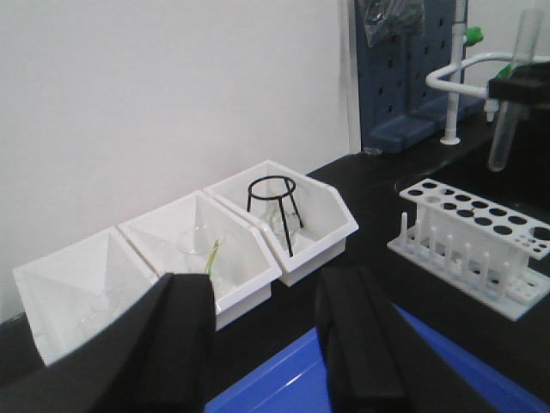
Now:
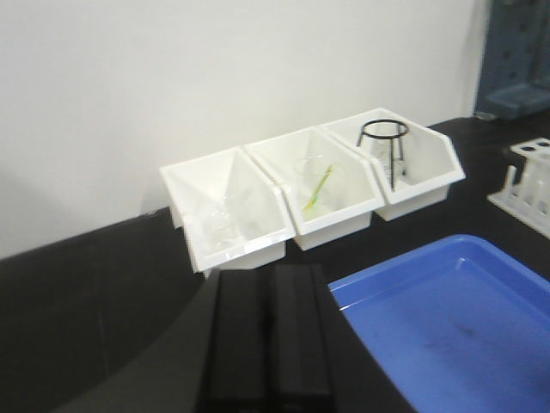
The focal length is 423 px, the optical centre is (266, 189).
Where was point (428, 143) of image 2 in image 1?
[318, 196]
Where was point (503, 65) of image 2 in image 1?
[379, 101]
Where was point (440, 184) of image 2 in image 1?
[336, 240]
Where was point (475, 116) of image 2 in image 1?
[363, 152]
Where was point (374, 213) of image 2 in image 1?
[274, 282]
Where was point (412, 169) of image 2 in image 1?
[308, 220]
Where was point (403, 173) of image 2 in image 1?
[301, 225]
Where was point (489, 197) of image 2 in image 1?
[389, 245]
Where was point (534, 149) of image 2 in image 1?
[421, 192]
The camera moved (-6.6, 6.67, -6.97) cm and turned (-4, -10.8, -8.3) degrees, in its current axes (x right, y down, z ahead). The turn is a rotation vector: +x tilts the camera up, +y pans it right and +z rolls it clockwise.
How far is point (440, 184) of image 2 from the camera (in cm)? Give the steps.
Match in image 1: (336, 240)
Lens distortion: small
Without the rotation = (336, 240) rotated by (4, 10.8, 8.3) degrees = (414, 228)
Shift in y = 228 - 184 = 44 px
Pixels from centre = 228 - 189 = 39 px
Depth = (focal length · move down - pixels from centre · move ahead) / shift = (423 · 6.67 - 39 · (-6.97)) / 44 = (2821.41 - (-271.83)) / 44 = 3093.24 / 44 = 70.3 cm
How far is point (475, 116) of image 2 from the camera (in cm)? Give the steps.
Match in image 1: (363, 152)
Lens distortion: small
Without the rotation = (363, 152) rotated by (4, 10.8, 8.3) degrees = (460, 140)
Shift in y = 140 - 116 = 24 px
Pixels from centre = 140 - 189 = -49 px
Depth = (focal length · move down - pixels from centre · move ahead) / shift = (423 · 6.67 - (-49) · (-6.97)) / 24 = (2821.41 - 341.53) / 24 = 2479.88 / 24 = 103.3 cm
